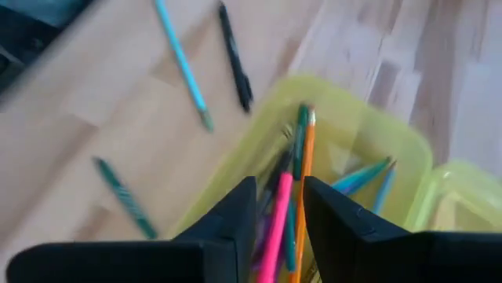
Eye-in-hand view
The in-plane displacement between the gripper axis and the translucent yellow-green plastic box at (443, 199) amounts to 0.16 metres to the right and 0.07 metres down.
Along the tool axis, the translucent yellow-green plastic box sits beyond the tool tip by 0.10 metres.
